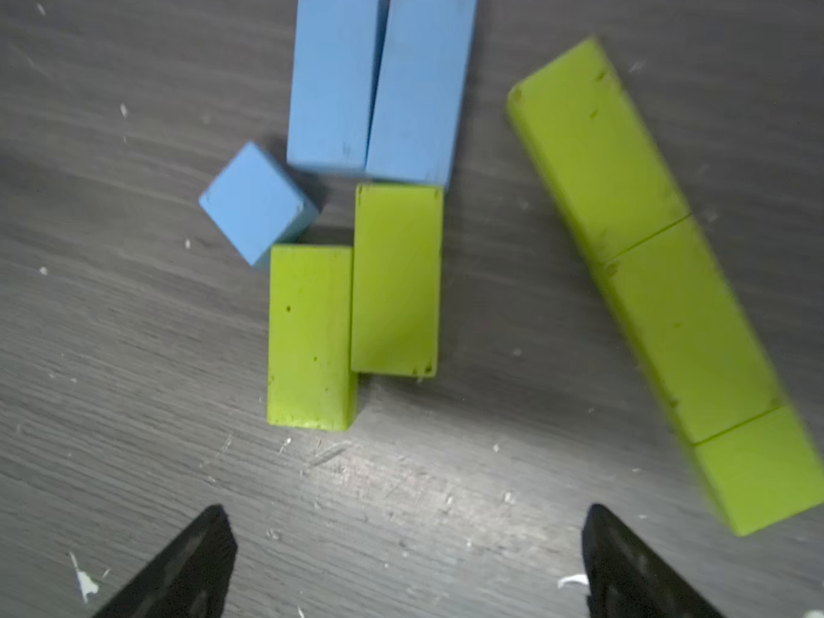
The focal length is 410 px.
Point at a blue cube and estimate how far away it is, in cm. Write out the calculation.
Location: (259, 203)
Edge pixels: (224, 235), (289, 173)
Apparent size = sqrt((289 - 224)**2 + (235 - 173)**2) = 90 px
Real size ~ 3.1 cm
Distance = focal length * real size / apparent size = 410 * 3.1 / 90 = 14.1 cm
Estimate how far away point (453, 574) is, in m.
0.150
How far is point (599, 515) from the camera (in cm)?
8.8
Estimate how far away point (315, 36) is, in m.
0.139
